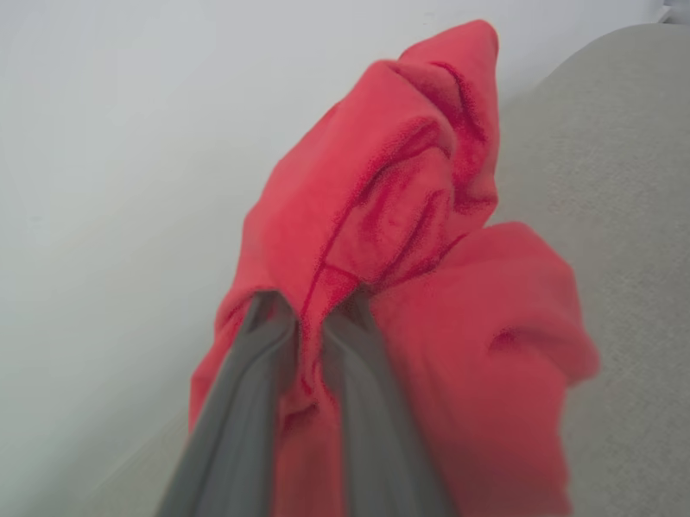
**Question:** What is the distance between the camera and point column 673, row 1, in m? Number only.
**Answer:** 0.975

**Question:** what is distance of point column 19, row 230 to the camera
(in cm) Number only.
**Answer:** 33.1

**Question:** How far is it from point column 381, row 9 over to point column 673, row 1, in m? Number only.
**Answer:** 0.972

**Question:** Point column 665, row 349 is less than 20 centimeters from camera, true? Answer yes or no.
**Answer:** no

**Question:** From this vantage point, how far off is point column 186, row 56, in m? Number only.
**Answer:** 0.349

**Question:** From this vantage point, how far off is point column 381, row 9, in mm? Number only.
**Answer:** 453

